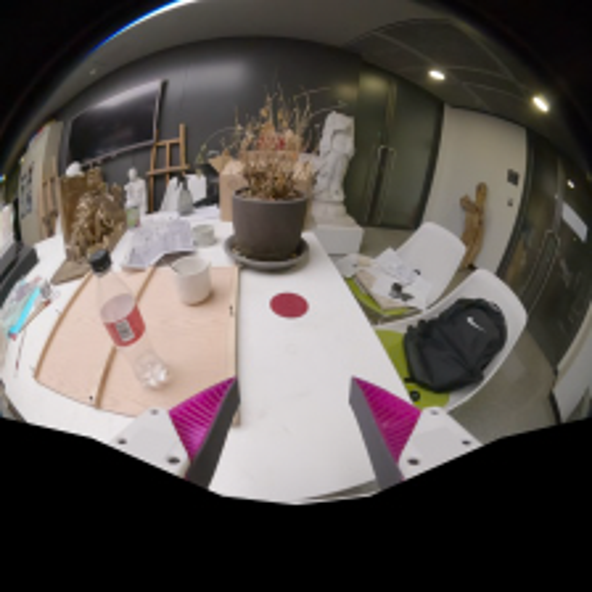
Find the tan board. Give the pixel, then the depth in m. 196,344, 0.42 m
